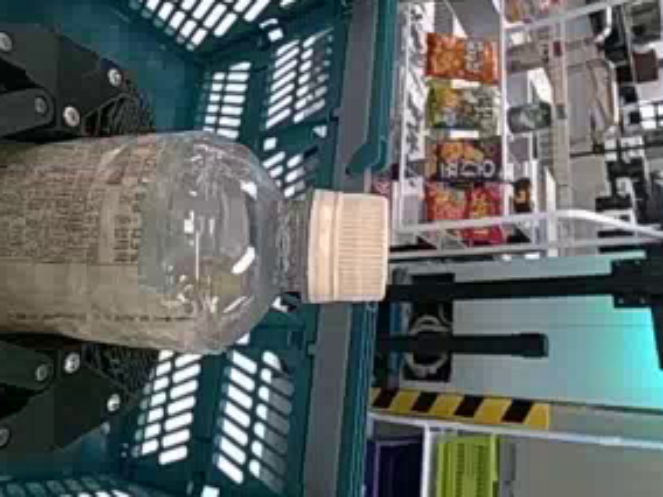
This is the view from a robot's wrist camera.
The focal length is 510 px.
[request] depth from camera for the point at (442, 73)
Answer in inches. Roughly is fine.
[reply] approximately 60 in
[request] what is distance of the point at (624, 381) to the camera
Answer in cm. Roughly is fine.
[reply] approximately 175 cm
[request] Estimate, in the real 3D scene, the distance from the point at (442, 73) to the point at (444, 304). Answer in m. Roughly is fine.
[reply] approximately 1.07 m
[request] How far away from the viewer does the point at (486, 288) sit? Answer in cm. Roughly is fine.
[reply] approximately 133 cm
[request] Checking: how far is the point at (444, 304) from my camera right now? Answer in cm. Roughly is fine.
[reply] approximately 223 cm
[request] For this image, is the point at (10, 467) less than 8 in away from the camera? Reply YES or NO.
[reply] NO
